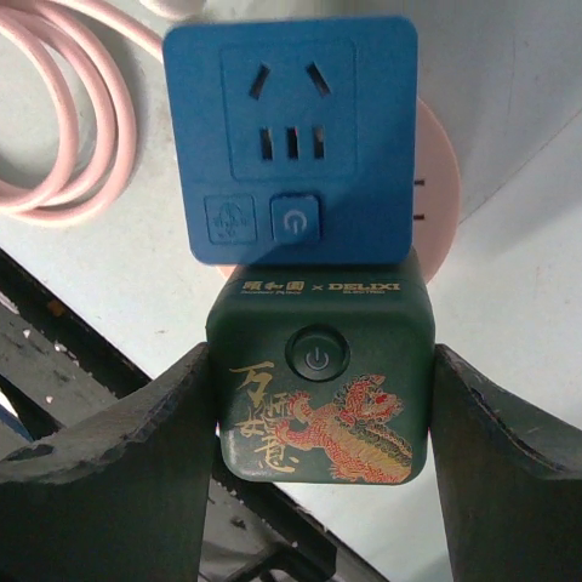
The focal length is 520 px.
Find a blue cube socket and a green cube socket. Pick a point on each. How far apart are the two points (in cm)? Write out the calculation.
Blue cube socket: at (290, 91), depth ≈ 12.1 cm
Green cube socket: at (319, 330), depth ≈ 12.4 cm
Difference across the image ≈ 5.6 cm
Depth difference = 12.4 − 12.1 = 0.3 cm
Total distance = √(difference across the image² + depth difference²) = √(5.6² + 0.3²) = 5.6 cm
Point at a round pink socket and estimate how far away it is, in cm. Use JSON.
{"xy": [433, 229], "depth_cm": 21.4}
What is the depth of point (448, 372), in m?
0.116
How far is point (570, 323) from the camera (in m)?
0.231
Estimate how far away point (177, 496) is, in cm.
9.9
